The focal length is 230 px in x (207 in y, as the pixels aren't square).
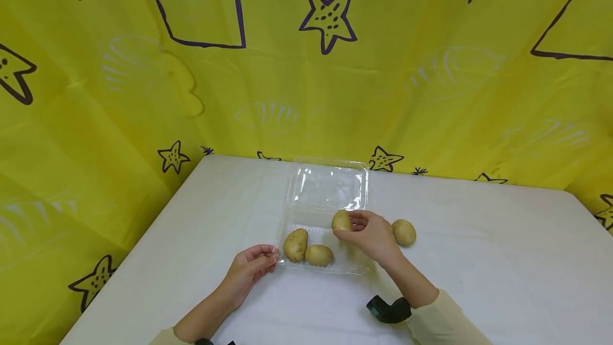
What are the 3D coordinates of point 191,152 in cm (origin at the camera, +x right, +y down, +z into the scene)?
(-32.7, -6.5, 66.1)

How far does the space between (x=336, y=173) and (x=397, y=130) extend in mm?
176

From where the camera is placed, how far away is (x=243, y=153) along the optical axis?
26.11 inches

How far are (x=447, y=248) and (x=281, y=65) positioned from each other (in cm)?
53.0

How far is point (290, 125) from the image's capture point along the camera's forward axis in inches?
21.89

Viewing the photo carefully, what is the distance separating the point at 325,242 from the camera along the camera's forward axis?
0.471 m

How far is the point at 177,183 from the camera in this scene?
25.21 inches

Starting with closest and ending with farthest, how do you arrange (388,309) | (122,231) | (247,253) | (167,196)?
(388,309)
(247,253)
(122,231)
(167,196)

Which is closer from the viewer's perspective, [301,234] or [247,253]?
[247,253]

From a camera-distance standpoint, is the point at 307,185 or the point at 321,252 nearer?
the point at 321,252

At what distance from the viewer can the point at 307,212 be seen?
0.509 meters

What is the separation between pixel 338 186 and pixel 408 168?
219mm

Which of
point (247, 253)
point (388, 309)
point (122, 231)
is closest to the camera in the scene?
point (388, 309)

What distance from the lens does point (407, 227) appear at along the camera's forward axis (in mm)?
460

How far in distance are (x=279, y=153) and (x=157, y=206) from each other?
0.340 metres

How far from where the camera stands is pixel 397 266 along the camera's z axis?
311 millimetres

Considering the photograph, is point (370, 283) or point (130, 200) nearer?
point (370, 283)

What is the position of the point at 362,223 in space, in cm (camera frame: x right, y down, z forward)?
(11.4, 10.6, 43.1)

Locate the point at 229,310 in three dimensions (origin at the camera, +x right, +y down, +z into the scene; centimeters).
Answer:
(-11.4, 23.8, 35.2)

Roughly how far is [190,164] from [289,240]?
42.1 centimetres

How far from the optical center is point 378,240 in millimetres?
339

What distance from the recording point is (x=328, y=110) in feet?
1.656

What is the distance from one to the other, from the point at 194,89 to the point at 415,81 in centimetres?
46.1
